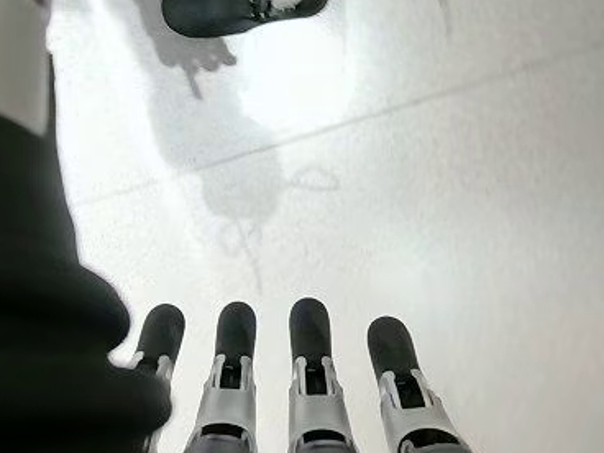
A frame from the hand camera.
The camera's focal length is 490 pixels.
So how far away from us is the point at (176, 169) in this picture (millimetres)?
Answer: Depth: 609 mm.
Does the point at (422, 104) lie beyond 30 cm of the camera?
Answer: yes
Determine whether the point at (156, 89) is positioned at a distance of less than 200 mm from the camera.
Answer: no
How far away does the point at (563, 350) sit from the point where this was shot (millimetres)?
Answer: The depth is 760 mm.
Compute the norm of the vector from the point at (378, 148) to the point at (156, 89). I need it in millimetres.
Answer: 280 mm
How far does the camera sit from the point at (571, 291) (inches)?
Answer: The point at (571, 291) sits about 28.6 in away.
